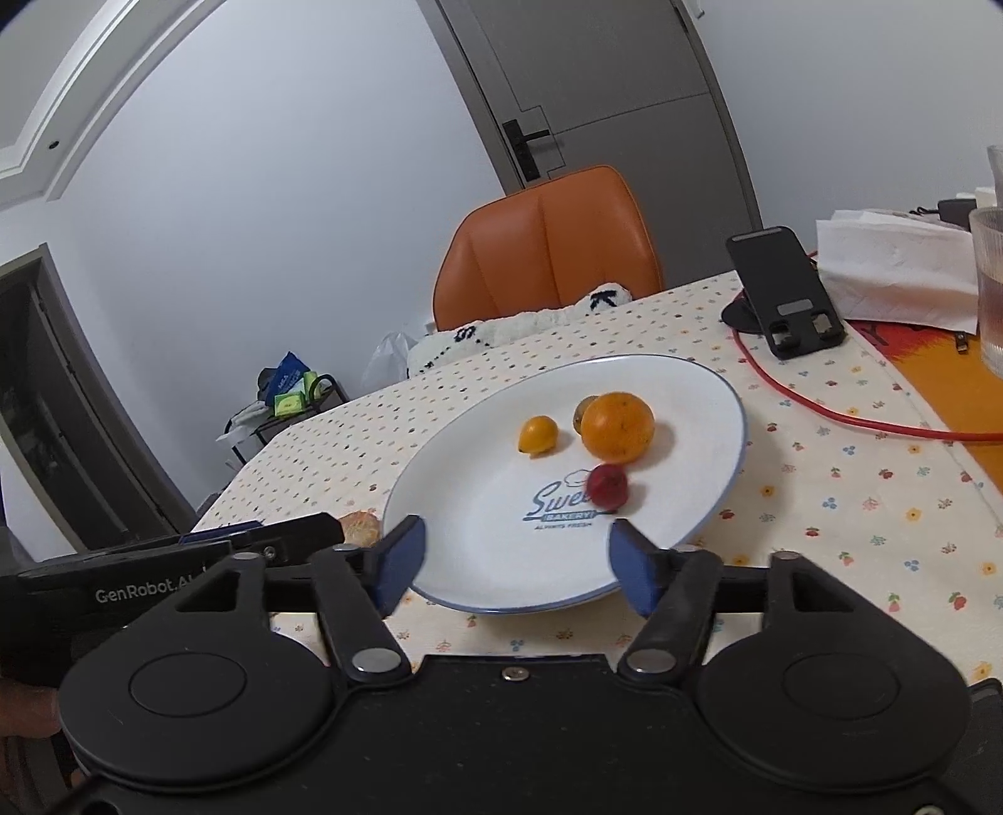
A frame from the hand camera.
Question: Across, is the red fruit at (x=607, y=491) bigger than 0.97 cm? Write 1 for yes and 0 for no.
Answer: 1

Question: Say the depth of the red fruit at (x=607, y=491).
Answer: approximately 23.4 cm

